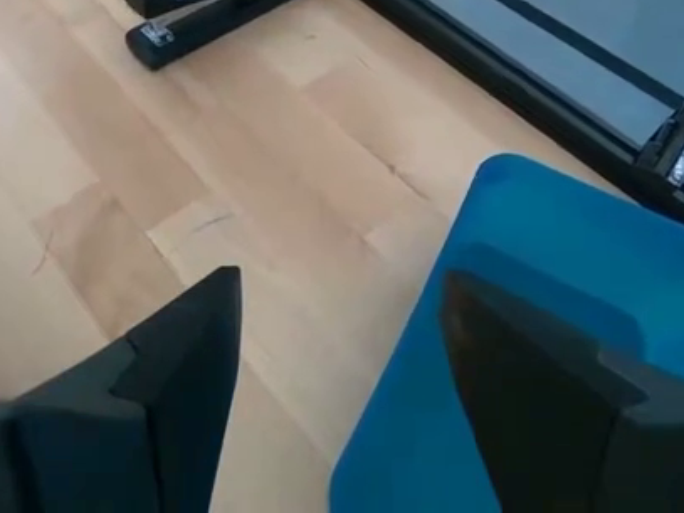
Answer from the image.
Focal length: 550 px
Question: Relative to the TCP, is the teal bin at pixel (590, 253) off to the right?
A) No
B) Yes
Answer: B

Question: Give the along-axis distance from the fingertip plane to the teal bin at pixel (590, 253).
A) 12.9 in
B) 6.1 in
C) 2.8 in
Answer: B

